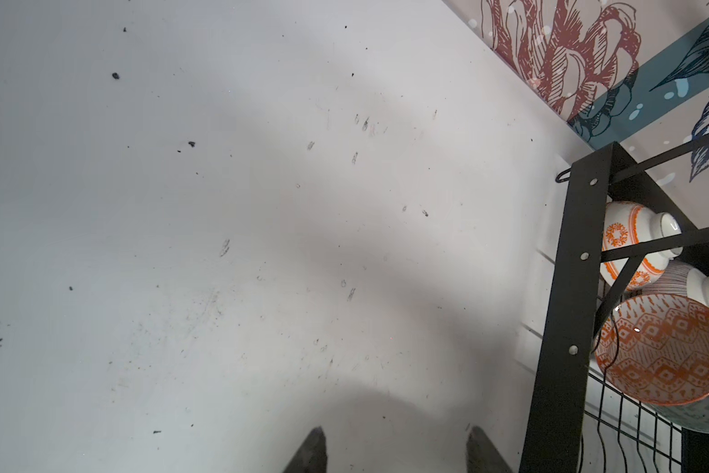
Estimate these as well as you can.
Does the orange-patterned bowl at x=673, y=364 appear on the left or right relative to the tool tip? Right
The orange-patterned bowl — how far ahead of the fingertips along the approach axis? About 19 cm
